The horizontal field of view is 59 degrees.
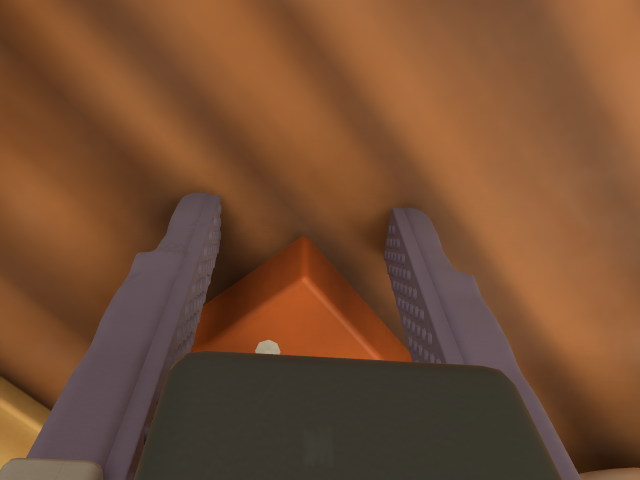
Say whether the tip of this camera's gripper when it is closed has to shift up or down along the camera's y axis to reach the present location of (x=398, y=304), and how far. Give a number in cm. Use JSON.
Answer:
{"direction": "down", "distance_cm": 2.1}

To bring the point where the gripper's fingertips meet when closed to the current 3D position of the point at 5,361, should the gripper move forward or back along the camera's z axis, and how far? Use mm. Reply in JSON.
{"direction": "forward", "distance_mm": 20}

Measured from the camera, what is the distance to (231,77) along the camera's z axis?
148 mm

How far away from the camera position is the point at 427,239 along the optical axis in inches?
5.82

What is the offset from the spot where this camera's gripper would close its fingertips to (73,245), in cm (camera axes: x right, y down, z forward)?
(-6.9, 0.6, 0.1)

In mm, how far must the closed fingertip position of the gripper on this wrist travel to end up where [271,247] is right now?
12

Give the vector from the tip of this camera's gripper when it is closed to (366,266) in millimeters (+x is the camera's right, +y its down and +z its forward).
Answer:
(19, 12, 7)

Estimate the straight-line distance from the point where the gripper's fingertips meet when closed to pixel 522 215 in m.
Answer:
0.065

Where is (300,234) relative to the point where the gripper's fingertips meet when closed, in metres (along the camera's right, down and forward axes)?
(-0.001, 0.002, 0.001)

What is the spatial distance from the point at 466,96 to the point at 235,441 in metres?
0.132

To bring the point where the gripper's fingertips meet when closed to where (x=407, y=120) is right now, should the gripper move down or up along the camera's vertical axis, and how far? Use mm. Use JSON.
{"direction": "up", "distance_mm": 29}

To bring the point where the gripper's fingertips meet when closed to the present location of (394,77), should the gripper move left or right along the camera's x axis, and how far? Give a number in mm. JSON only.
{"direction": "right", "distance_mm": 24}

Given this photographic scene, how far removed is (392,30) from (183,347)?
0.093 m

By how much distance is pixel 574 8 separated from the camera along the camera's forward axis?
143 mm

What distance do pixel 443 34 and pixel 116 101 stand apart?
87 mm

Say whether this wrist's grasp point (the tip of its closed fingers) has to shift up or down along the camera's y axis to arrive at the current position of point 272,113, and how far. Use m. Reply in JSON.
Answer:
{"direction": "up", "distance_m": 0.030}

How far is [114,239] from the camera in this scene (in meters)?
0.169

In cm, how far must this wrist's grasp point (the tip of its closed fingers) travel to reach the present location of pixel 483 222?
5.4

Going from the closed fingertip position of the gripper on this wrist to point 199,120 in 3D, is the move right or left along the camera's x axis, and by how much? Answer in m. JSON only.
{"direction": "left", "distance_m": 0.028}

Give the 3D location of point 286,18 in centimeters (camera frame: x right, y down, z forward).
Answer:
(-0.8, -5.6, 14.2)
